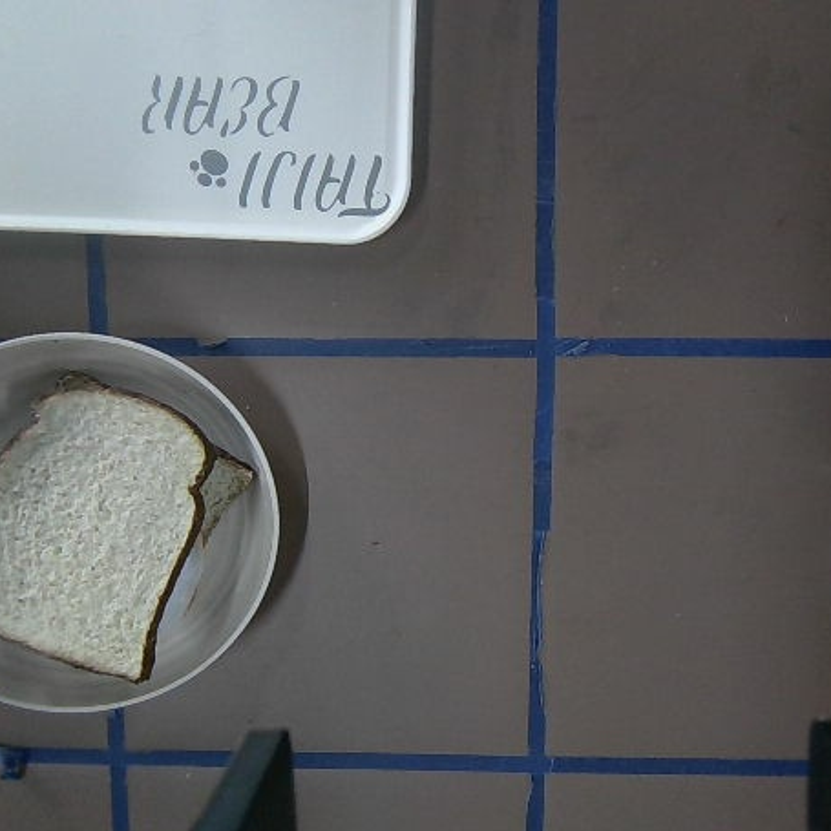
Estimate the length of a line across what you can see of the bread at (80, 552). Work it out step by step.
Actual span ≈ 14.9 cm
Opposite edges: (30, 647), (159, 403)
Apparent span = √((159 − 30)² + (647 − 403)²) = 276 px
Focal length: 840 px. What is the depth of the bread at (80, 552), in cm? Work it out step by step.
Depth = focal length × actual span ÷ apparent span = 840 × 14.9 ÷ 276 = 45.3 cm
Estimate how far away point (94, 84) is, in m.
0.447
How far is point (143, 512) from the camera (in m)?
0.450
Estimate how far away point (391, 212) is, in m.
0.441
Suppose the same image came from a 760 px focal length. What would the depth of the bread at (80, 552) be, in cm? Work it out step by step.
Depth = focal length × actual span ÷ apparent span = 760 × 14.9 ÷ 276 = 41.0 cm
